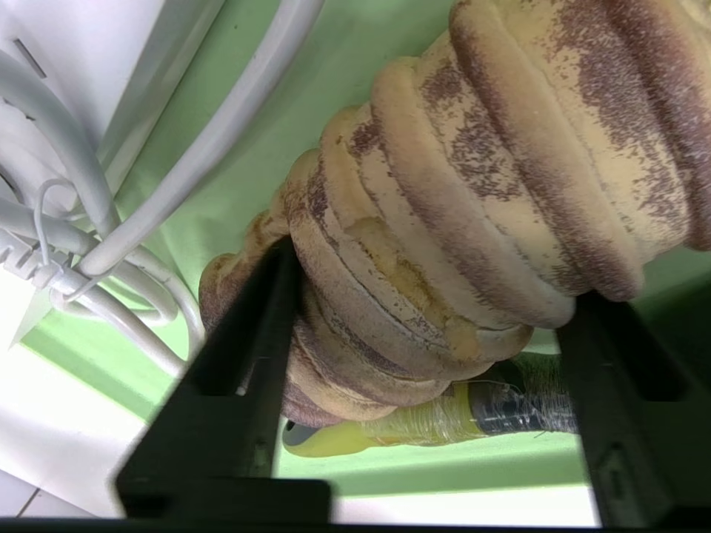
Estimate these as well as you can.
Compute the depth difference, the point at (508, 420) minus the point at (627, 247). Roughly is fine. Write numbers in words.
six centimetres
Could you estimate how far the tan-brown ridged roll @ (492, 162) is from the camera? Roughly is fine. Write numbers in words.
eight centimetres
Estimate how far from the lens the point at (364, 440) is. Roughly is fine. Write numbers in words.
eighteen centimetres
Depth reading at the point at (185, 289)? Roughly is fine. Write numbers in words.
nineteen centimetres
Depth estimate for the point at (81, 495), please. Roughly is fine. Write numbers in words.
fifty-four centimetres
